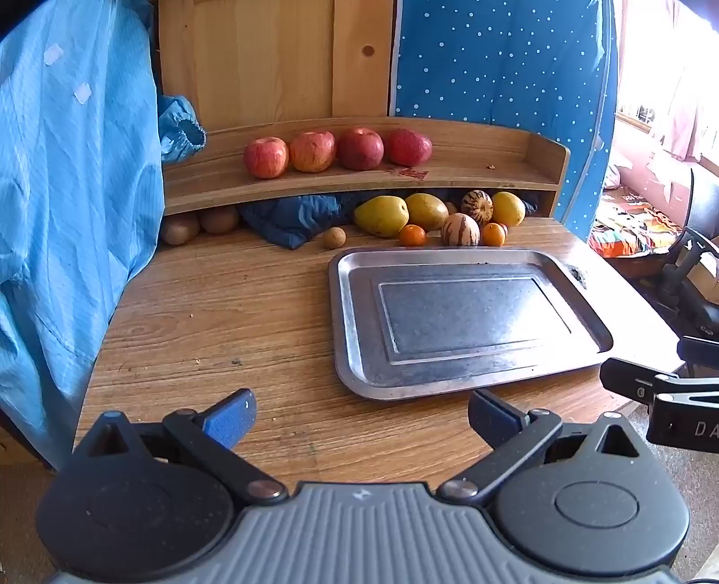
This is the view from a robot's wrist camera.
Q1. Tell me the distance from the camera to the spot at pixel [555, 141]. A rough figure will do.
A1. Roughly 48 centimetres from the viewpoint.

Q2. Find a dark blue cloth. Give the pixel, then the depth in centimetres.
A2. [292, 219], 42 centimetres

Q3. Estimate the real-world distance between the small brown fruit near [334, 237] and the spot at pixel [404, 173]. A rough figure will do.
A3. roughly 16 centimetres

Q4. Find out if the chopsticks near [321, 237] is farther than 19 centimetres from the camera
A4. No chopsticks in view, so I can't say.

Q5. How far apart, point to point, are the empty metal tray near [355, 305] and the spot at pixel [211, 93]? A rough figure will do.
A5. Somewhere around 40 centimetres.

